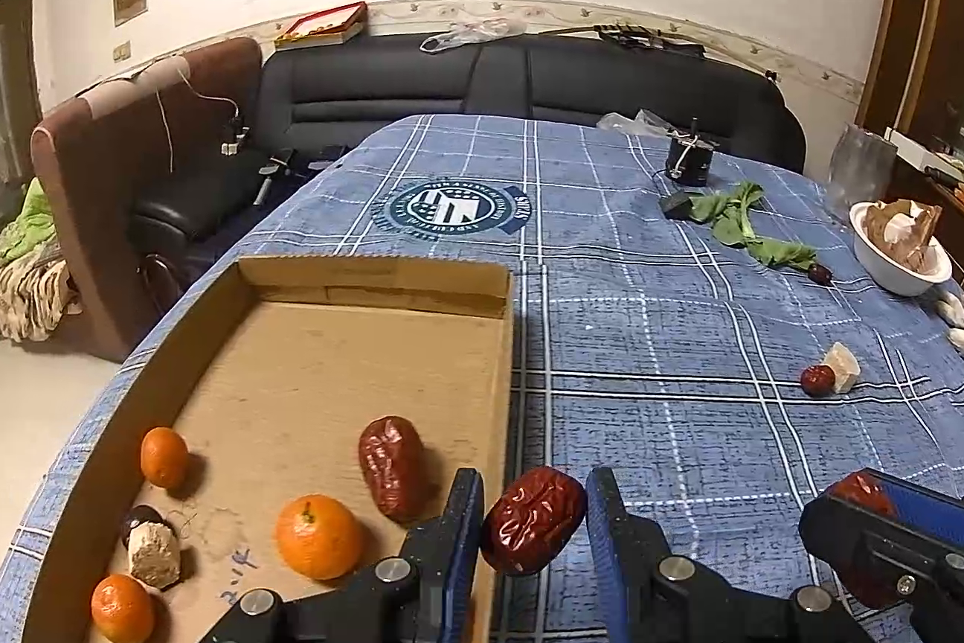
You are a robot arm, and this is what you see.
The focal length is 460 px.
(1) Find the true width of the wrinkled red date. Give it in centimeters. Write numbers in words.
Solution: Two centimetres.
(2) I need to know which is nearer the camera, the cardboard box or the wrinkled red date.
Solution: The wrinkled red date.
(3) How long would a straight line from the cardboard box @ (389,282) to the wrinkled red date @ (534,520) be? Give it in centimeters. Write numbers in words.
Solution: Twenty-two centimetres.
